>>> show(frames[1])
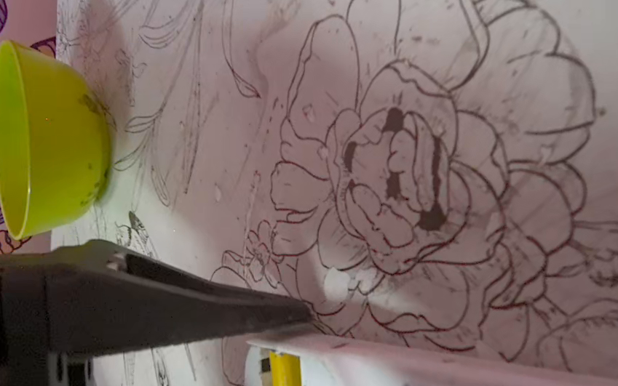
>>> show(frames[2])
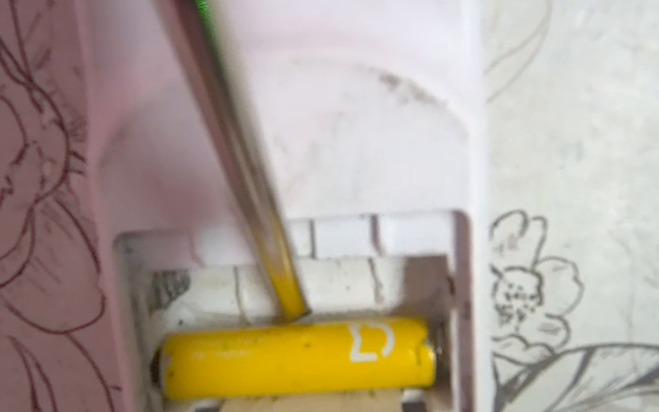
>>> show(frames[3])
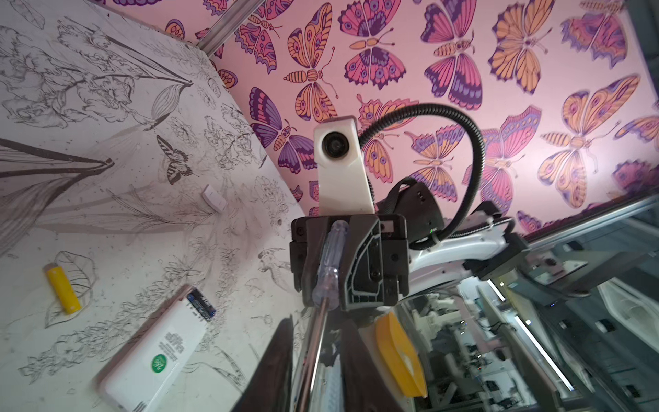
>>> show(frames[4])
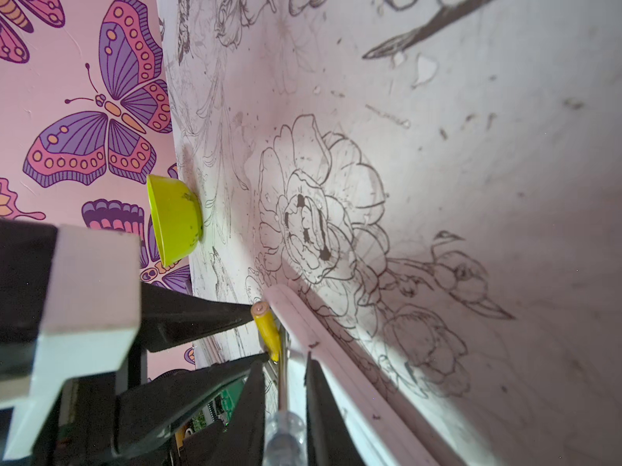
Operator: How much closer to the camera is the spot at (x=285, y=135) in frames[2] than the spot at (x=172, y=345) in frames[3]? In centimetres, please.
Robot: 19.3 centimeters
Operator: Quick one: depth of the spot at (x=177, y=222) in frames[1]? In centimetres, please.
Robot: 24.9 centimeters
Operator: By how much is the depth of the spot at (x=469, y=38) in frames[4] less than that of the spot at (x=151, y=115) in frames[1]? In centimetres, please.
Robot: 20.3 centimeters
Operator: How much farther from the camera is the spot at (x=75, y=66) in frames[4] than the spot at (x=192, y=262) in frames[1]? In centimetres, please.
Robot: 10.8 centimeters
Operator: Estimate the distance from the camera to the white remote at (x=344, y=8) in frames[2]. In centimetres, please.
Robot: 6.5 centimeters
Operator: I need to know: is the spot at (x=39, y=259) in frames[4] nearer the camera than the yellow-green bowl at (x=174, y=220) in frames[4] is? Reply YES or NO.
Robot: YES
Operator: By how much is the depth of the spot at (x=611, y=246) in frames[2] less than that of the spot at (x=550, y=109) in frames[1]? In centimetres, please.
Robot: 2.5 centimeters
